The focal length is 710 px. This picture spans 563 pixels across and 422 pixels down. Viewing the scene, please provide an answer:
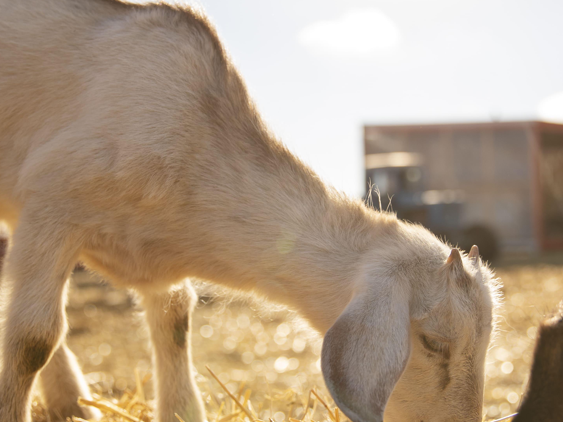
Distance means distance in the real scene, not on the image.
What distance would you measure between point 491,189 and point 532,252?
237cm

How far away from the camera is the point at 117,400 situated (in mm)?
3738

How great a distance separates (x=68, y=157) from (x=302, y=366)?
3.85 m

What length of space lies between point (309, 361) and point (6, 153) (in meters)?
3.81

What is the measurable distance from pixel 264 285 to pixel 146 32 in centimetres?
128

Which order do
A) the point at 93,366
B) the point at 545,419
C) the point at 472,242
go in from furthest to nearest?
the point at 472,242 > the point at 93,366 > the point at 545,419

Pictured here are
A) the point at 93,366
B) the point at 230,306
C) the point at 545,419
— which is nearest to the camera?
the point at 545,419

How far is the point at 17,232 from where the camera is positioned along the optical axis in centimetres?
295

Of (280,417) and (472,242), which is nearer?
(280,417)

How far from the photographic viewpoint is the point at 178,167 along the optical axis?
9.69 feet

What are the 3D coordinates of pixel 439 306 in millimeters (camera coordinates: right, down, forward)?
(551, 327, 2456)

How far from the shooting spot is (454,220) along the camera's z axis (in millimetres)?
15269

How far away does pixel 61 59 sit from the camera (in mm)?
3362

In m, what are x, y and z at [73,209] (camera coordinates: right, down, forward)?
(-0.84, -0.01, 2.93)

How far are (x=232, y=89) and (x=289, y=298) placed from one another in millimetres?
983

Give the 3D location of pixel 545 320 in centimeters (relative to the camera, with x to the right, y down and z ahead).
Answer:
(78, 32, 209)

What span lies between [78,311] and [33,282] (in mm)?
7010

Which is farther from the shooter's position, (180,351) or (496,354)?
(496,354)

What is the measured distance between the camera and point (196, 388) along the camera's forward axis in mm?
3405

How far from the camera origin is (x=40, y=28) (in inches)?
137

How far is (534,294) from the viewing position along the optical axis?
9.77m

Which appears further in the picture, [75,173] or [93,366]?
[93,366]

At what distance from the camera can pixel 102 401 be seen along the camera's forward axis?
131 inches
